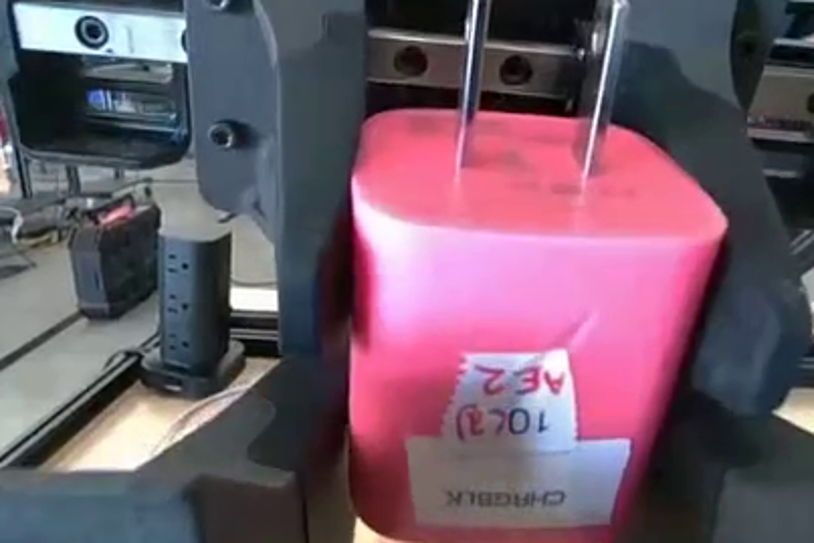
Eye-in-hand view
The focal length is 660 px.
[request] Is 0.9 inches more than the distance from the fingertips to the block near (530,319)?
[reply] no
